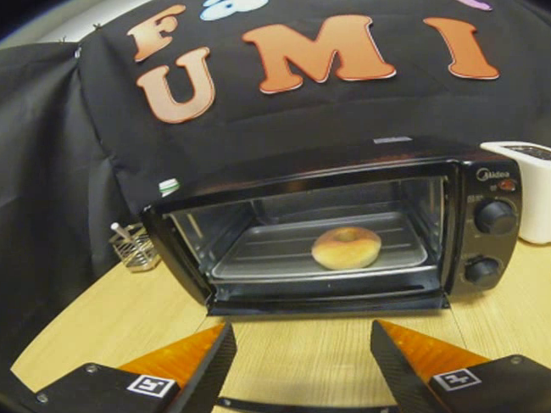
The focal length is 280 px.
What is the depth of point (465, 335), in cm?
22.1
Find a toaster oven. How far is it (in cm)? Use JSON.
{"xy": [441, 210], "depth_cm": 22.1}
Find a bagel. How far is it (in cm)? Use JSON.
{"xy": [347, 247], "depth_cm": 28.4}
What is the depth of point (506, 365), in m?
0.071
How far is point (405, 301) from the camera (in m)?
0.267
